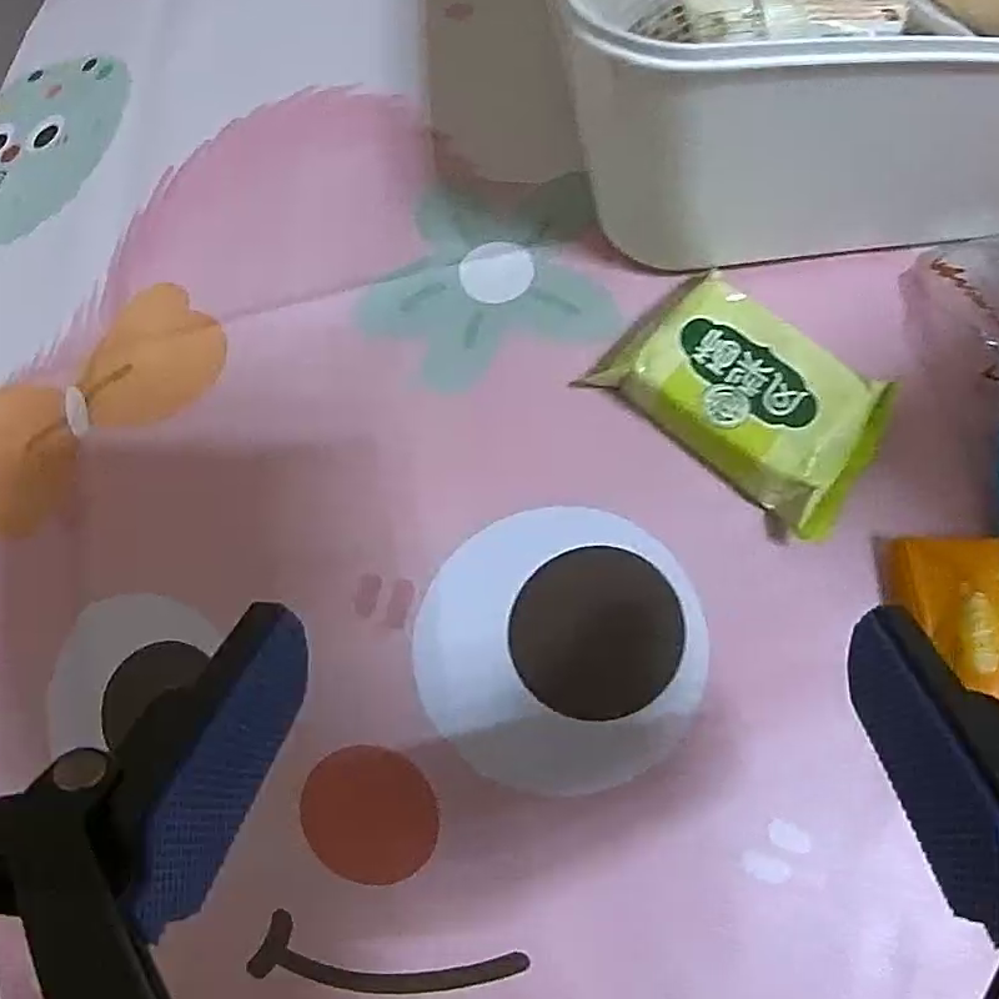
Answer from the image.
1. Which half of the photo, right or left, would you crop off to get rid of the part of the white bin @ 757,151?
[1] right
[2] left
[1] right
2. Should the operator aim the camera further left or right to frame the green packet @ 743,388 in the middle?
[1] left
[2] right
[2] right
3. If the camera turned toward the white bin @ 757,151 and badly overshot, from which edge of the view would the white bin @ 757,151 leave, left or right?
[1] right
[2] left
[2] left
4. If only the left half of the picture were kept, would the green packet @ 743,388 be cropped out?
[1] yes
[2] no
[1] yes
